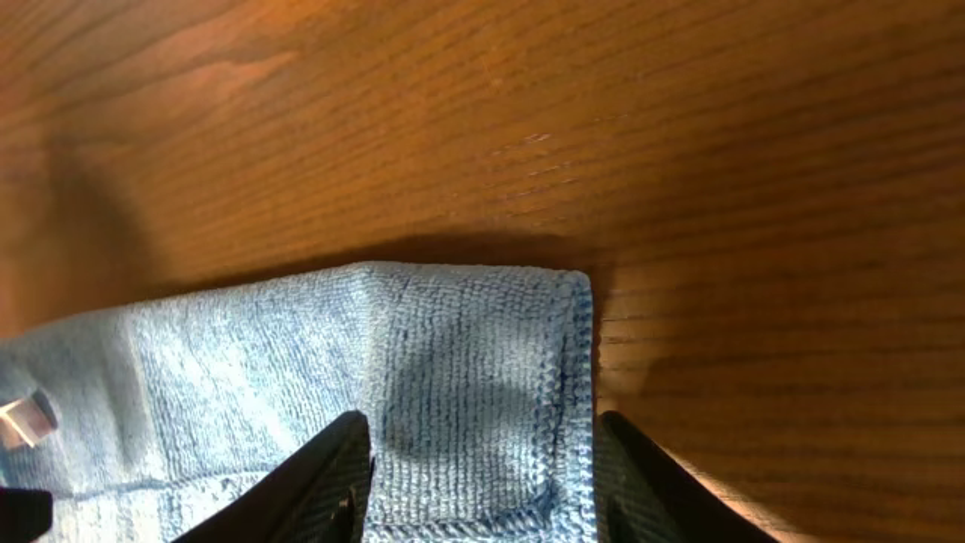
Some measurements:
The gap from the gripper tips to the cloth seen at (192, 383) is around 12.0 centimetres.
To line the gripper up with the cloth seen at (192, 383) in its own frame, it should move 9.8 centimetres left and 3.3 centimetres down.
